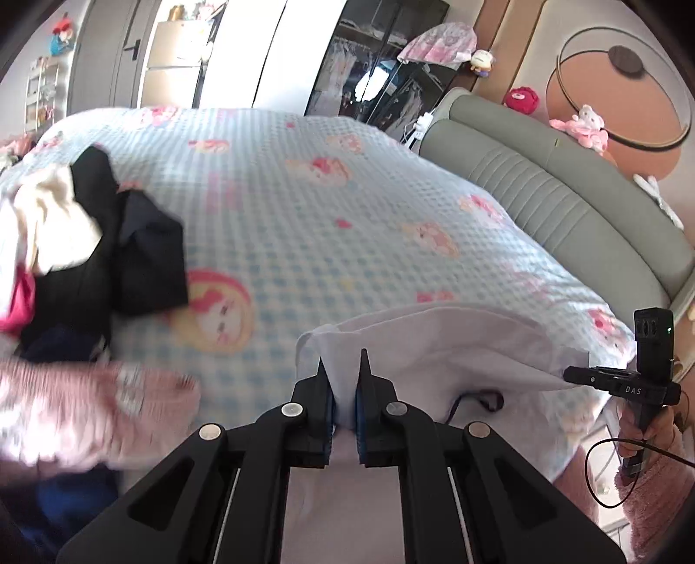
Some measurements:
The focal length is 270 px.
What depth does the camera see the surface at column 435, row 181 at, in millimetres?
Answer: 822 mm
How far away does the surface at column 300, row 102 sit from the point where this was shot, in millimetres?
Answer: 1595 mm
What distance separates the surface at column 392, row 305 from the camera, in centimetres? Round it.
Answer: 39 cm
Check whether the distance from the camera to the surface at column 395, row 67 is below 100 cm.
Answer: No
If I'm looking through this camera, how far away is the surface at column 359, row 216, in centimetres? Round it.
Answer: 58 cm
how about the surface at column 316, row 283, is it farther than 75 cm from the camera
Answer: No
